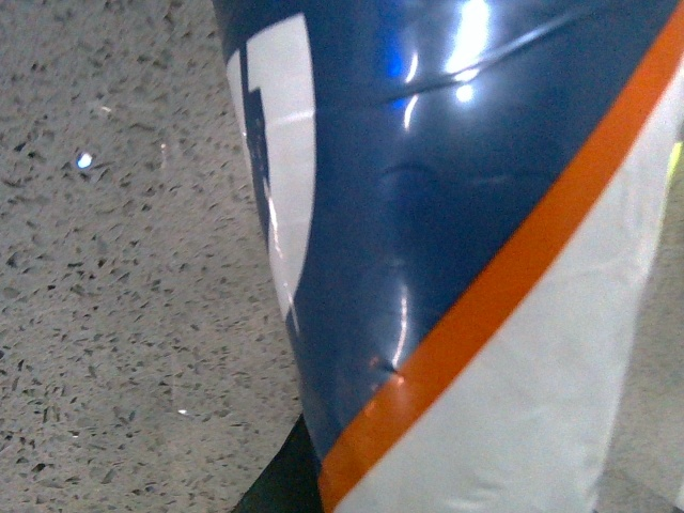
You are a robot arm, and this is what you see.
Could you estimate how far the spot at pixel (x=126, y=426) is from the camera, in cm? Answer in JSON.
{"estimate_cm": 11.6}
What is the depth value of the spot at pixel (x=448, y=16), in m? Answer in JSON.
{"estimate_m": 0.063}
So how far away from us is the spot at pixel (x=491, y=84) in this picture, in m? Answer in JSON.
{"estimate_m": 0.066}
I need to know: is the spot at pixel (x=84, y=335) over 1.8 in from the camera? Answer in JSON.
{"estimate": true}
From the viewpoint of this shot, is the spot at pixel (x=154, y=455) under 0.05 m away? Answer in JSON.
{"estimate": false}
